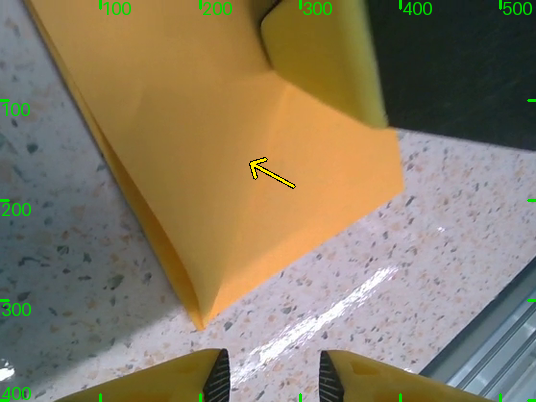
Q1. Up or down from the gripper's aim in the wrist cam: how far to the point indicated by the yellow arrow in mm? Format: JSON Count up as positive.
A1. {"up_mm": 40}

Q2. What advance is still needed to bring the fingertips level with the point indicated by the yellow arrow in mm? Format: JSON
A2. {"answer_mm": 40}

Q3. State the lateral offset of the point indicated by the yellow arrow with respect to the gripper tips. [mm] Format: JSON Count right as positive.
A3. {"right_mm": -7}

